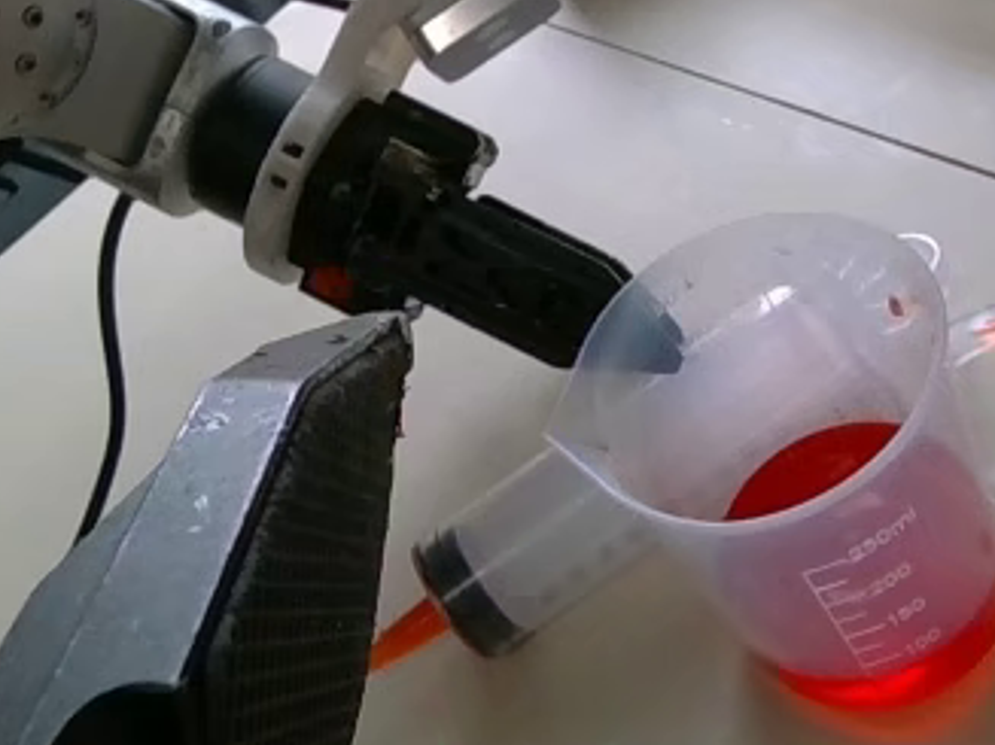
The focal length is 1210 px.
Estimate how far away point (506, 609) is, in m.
0.306
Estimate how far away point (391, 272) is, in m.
0.312
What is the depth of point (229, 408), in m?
0.079
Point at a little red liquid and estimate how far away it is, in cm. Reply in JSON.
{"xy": [823, 457], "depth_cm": 27.2}
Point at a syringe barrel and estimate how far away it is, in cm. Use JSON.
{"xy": [546, 533], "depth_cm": 31.1}
